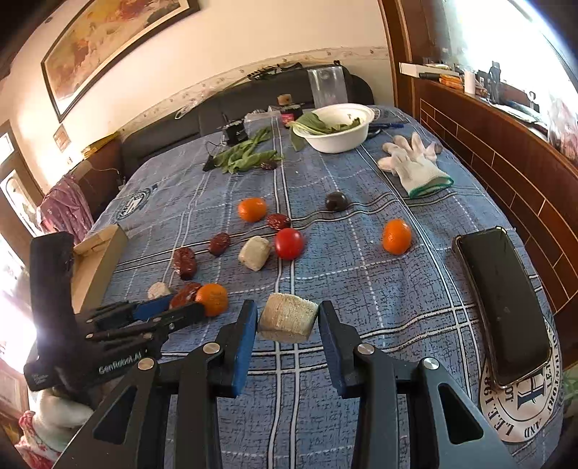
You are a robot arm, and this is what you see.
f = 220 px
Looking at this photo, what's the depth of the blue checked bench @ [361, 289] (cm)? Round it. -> 19
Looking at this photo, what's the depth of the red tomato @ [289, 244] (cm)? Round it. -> 22
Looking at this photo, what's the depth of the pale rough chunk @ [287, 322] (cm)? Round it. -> 11
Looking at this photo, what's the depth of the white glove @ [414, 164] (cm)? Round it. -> 25
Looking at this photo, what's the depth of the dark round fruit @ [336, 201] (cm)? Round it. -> 25
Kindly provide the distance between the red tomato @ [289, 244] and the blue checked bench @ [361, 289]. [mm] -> 81
